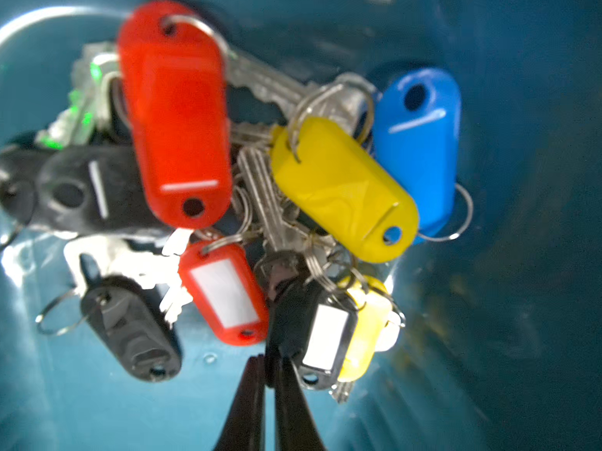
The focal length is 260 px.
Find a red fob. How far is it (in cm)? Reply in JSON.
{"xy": [171, 59], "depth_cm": 6.2}
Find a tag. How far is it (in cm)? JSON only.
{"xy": [418, 109], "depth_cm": 7.0}
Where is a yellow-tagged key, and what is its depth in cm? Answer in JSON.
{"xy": [338, 184], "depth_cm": 7.6}
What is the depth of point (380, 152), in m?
0.079
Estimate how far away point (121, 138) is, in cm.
7.6
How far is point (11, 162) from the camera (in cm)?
7.0
